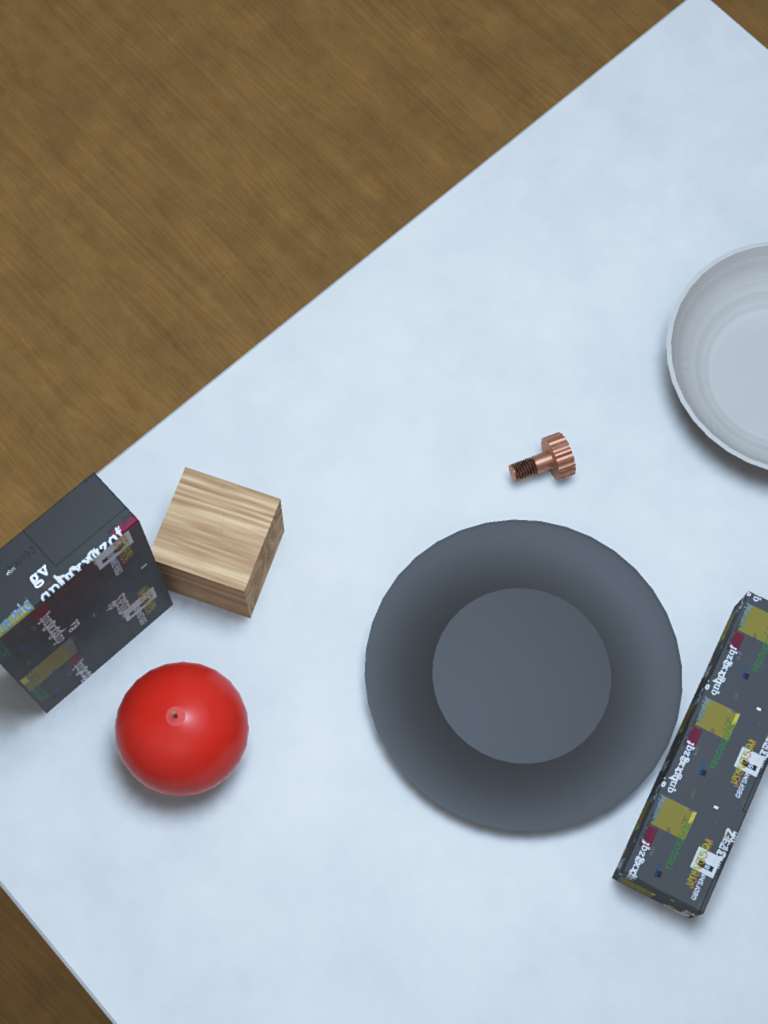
Input: What is the true 3D distance from the box at x=706, y=773 to the cube at x=218, y=541?
Output: About 0.311 m.
Input: the camera and the spot at x=530, y=795 less than 2 m apart?
Output: Yes.
Input: From where this photo was taken, how far away is the plate at x=523, y=675?
Output: About 0.919 m.
Input: From the camera, how far is the spot at x=736, y=972?
Output: About 0.869 m.
Input: Depth estimate for the cube at x=218, y=541, please.
Output: About 0.883 m.
